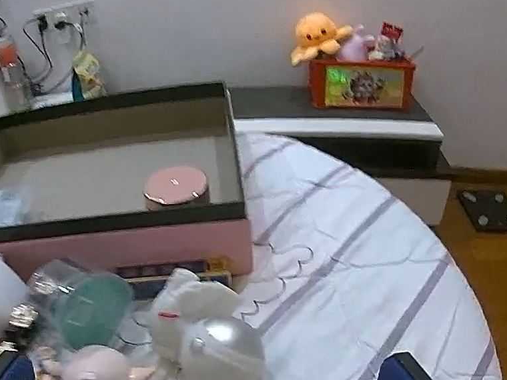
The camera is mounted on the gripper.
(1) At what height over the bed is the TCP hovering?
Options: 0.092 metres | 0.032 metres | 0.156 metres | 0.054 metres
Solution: 0.092 metres
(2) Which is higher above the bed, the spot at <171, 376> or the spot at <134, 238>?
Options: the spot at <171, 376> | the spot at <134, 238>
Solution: the spot at <134, 238>
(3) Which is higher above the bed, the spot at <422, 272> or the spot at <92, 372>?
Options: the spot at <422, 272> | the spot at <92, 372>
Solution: the spot at <92, 372>
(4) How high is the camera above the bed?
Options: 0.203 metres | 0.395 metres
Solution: 0.203 metres
